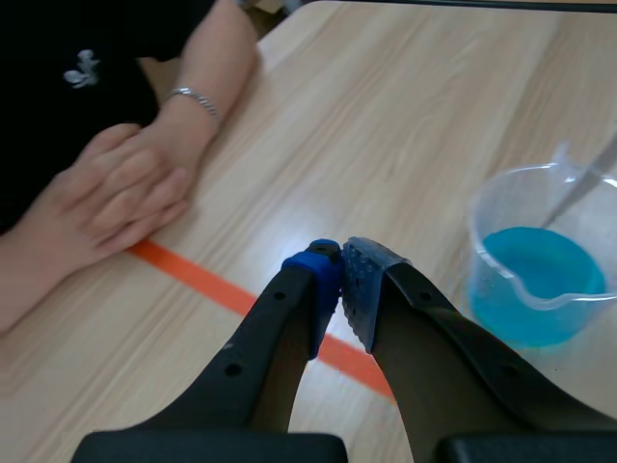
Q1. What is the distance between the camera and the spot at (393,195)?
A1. 349 mm

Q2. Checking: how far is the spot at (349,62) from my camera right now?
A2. 505 mm

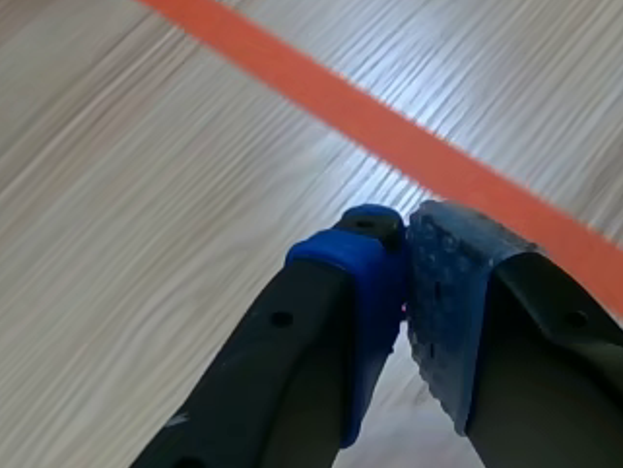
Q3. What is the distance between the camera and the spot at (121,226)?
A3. 291 mm

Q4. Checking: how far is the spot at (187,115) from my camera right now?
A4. 306 mm

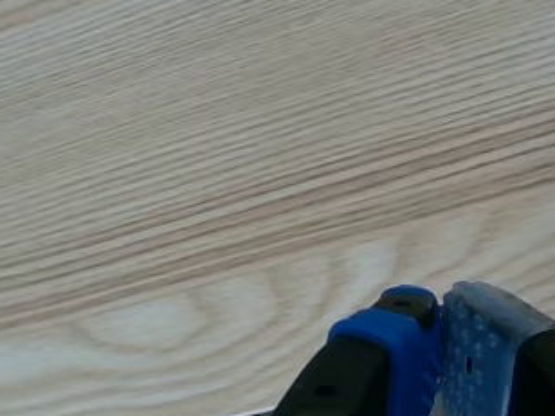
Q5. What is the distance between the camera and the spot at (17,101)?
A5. 214 mm

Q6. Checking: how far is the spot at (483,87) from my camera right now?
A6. 169 mm

